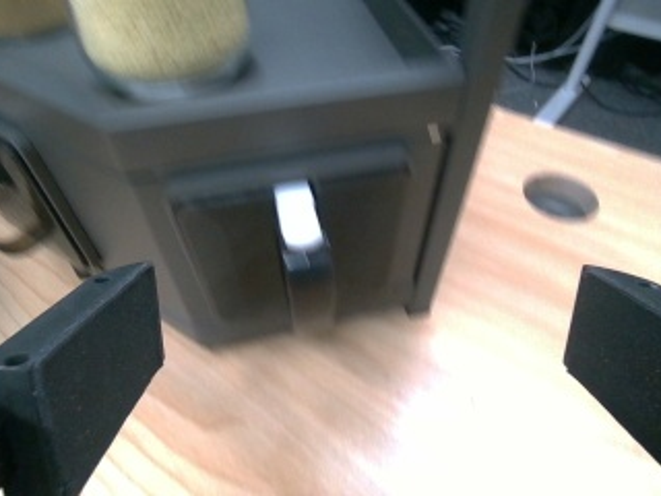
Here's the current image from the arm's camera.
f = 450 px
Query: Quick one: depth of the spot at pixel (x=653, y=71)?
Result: About 67.8 in from the camera.
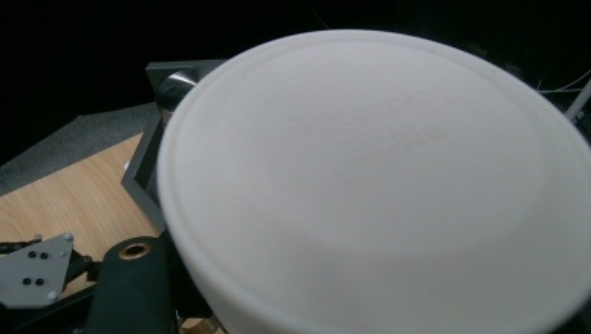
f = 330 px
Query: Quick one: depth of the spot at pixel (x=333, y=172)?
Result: About 3.0 in from the camera.
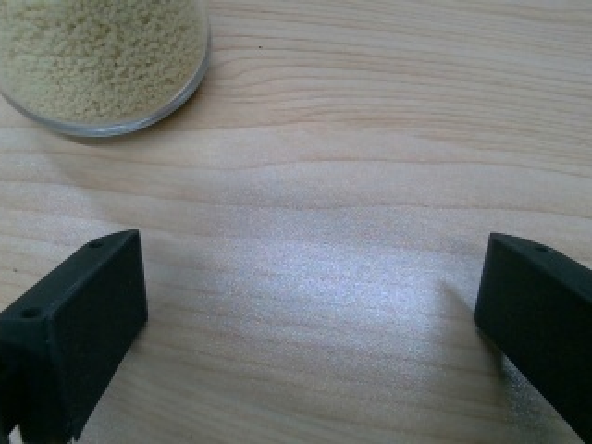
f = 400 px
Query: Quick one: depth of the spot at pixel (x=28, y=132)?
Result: About 3.2 in from the camera.
